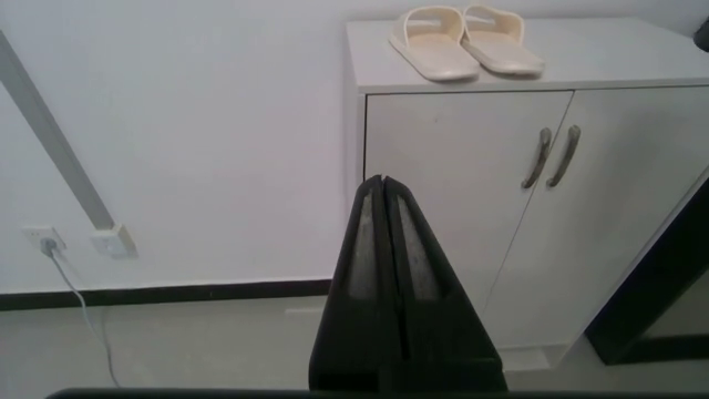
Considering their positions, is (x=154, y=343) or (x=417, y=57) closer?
(x=417, y=57)

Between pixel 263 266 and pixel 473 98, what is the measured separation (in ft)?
2.576

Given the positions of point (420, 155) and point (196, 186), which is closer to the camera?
point (420, 155)

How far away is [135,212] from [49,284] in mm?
411

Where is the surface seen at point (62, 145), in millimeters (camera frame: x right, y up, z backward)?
(-599, 122, -736)

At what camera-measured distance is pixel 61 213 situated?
2.799 ft

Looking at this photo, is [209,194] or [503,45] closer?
[503,45]

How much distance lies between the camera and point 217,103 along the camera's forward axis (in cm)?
71.9

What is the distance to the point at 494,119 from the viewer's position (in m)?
0.461

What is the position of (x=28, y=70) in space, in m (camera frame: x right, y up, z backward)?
(-0.589, 0.244, -0.647)

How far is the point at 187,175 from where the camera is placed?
2.688 ft

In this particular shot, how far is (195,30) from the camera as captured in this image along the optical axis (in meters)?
0.633

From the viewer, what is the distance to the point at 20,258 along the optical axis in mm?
935

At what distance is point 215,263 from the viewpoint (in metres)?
1.012

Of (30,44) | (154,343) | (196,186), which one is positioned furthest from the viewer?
(154,343)

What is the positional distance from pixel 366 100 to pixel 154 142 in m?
0.548

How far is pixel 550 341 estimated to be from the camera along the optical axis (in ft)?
2.866

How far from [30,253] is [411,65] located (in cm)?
106.9

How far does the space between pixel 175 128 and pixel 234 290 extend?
1.752ft

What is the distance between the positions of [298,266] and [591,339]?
0.893 metres

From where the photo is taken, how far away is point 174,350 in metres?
0.995

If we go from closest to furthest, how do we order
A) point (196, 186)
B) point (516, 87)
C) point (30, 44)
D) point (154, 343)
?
point (516, 87), point (30, 44), point (196, 186), point (154, 343)

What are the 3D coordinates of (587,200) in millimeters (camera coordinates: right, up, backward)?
(375, 7, -569)
